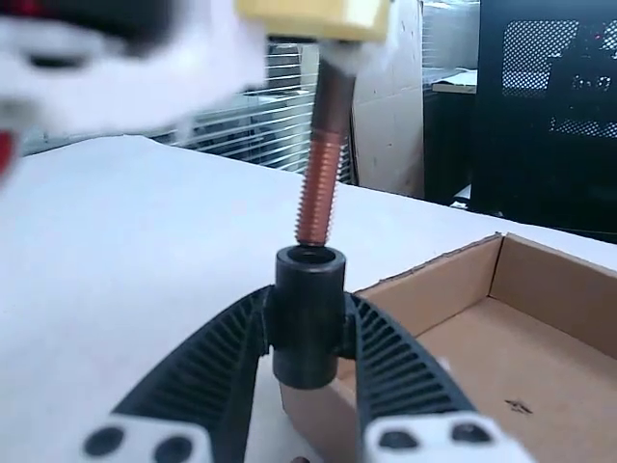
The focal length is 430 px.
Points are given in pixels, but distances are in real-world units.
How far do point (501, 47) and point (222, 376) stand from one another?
1.836ft

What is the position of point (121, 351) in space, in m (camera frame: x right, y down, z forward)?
(-0.100, 0.061, 0.222)

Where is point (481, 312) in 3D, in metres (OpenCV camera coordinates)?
(0.088, 0.043, 0.234)

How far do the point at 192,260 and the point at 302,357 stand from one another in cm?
21.2

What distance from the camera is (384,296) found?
193 mm

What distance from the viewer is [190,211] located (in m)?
0.40

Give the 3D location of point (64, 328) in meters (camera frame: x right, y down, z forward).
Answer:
(-0.140, 0.053, 0.240)

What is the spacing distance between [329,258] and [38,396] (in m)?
0.16

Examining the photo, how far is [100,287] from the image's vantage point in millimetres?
277

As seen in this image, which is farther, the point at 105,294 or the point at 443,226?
the point at 443,226

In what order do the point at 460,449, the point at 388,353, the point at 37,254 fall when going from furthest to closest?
the point at 37,254 → the point at 388,353 → the point at 460,449

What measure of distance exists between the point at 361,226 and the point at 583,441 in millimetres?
222

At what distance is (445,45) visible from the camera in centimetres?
119.2

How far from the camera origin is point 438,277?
0.21 metres

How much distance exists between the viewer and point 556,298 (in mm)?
216

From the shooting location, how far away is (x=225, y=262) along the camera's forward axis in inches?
12.00

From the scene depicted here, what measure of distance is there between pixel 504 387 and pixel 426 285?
0.177 feet

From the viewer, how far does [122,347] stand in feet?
0.74

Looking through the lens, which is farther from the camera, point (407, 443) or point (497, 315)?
point (497, 315)

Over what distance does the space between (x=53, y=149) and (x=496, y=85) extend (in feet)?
2.01

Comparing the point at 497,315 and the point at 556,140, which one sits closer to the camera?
the point at 497,315

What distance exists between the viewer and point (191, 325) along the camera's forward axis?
0.787 feet

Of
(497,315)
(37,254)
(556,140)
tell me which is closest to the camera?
(497,315)
